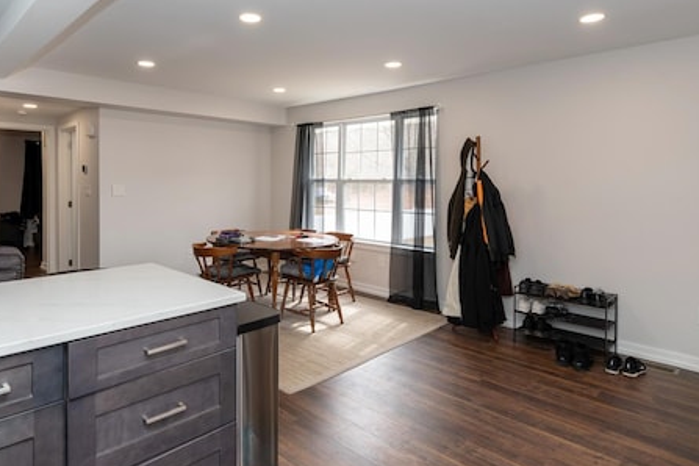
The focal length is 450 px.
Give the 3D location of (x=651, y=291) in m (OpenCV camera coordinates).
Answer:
(2.29, 0.44, 3.66)

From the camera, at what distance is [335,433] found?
2474 millimetres

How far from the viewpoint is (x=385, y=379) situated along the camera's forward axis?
3.17m

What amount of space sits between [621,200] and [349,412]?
2.71 metres

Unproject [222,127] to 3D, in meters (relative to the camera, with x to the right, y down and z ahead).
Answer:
(-1.75, -1.45, 5.98)

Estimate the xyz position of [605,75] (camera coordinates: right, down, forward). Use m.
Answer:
(2.03, -1.26, 3.71)

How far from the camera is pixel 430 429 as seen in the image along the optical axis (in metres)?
2.56

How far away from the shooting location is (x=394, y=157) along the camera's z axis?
5.07m

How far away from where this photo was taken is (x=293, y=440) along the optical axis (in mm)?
2395

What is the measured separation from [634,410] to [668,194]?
5.38 feet

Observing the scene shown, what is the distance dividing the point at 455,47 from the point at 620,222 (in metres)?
1.90

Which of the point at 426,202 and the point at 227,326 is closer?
the point at 227,326

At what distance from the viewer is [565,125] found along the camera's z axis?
394cm

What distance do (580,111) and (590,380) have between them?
212cm

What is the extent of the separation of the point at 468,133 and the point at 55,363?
4061mm

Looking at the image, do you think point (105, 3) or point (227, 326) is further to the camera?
point (105, 3)

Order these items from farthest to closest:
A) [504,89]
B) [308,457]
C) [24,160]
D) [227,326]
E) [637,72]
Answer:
[24,160] → [504,89] → [637,72] → [308,457] → [227,326]

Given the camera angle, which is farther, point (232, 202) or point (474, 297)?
point (232, 202)

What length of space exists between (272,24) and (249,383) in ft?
7.59

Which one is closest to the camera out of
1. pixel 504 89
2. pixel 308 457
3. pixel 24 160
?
pixel 308 457

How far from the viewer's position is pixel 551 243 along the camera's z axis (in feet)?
13.4

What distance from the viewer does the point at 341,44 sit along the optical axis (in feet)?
11.2

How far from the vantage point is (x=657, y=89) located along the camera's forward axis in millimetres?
3515
